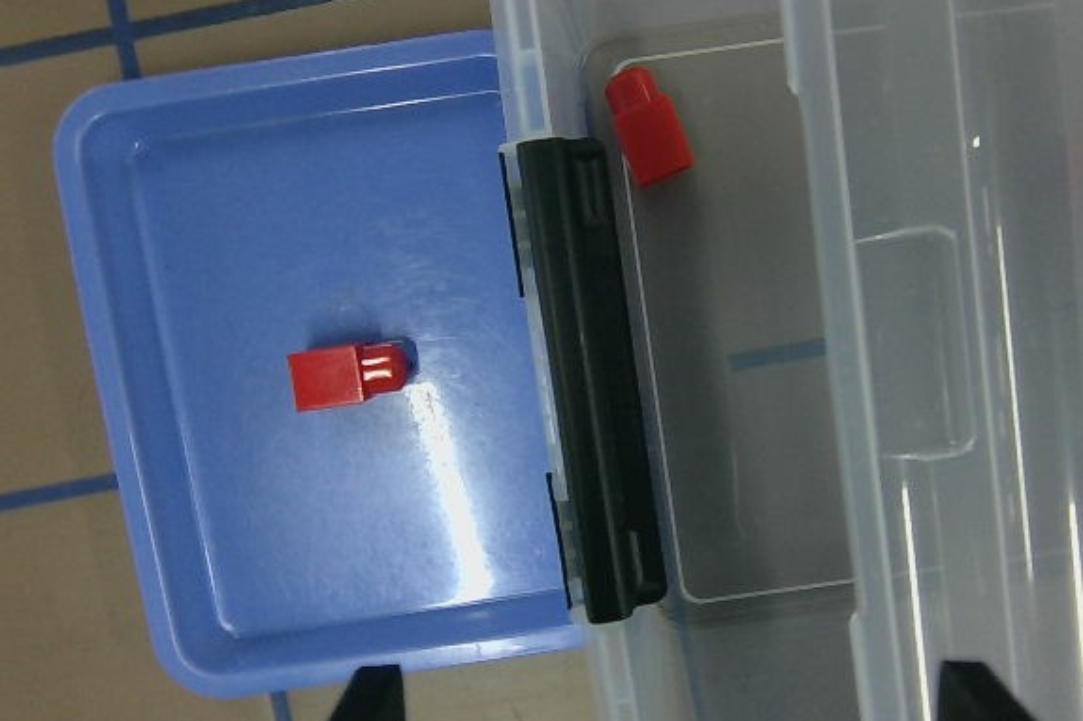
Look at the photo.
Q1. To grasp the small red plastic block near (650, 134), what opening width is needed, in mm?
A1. 31 millimetres.

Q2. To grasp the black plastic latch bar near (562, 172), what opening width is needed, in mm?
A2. 31 millimetres.

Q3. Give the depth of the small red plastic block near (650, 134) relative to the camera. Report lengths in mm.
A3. 440 millimetres.

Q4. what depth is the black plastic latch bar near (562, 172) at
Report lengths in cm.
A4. 30.9 centimetres.

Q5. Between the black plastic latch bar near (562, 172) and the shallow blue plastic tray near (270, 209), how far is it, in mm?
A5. 240 millimetres.

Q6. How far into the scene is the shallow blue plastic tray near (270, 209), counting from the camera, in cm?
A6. 47.9 centimetres.

